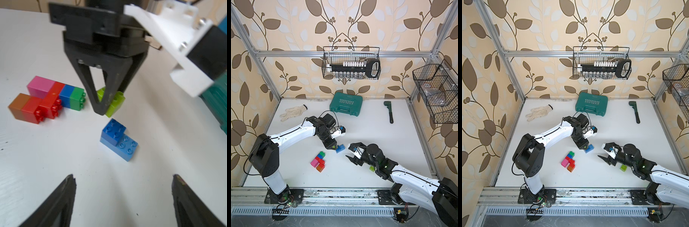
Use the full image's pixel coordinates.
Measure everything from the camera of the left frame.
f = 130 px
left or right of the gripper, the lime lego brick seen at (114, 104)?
Left
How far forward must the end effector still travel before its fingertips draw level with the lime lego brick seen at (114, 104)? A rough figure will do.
9 centimetres
